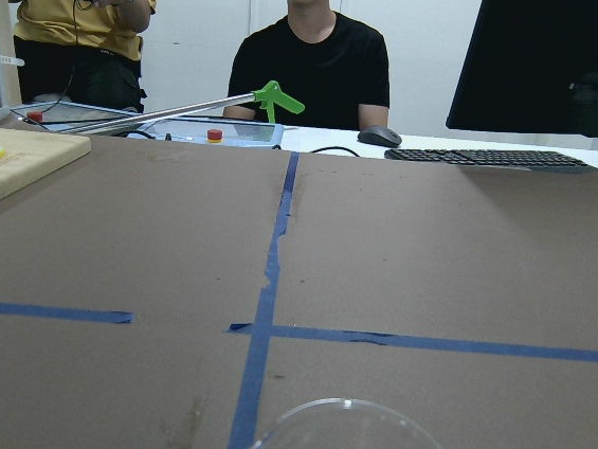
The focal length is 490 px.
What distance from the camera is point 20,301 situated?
0.276m

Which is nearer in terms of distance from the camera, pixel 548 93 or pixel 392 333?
pixel 392 333

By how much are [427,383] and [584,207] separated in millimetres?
381

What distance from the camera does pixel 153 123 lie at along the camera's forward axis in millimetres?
1058

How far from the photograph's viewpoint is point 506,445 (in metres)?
0.206

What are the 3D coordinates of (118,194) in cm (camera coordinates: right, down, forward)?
(-16.5, -2.7, 44.6)

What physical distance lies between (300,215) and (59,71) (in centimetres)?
145.8

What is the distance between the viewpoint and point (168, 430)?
0.199 meters

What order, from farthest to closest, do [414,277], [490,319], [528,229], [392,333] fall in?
[528,229], [414,277], [490,319], [392,333]

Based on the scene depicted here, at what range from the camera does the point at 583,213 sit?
0.500 m

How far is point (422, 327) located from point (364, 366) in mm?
55

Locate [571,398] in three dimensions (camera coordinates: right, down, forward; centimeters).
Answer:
(13.2, 8.5, 23.6)

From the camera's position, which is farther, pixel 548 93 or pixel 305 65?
pixel 305 65

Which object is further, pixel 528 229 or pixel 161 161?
pixel 161 161

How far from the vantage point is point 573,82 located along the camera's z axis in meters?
0.696

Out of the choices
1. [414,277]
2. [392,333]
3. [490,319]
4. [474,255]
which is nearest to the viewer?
[392,333]

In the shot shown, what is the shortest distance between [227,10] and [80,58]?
0.991 meters

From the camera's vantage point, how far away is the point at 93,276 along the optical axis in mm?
308

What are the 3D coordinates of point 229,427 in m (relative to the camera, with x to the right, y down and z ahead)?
(-0.029, 0.085, 0.203)

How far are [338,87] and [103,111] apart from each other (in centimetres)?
65.0

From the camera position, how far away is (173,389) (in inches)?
8.72

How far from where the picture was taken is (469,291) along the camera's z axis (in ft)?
1.080

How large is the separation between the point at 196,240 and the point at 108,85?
1249 mm
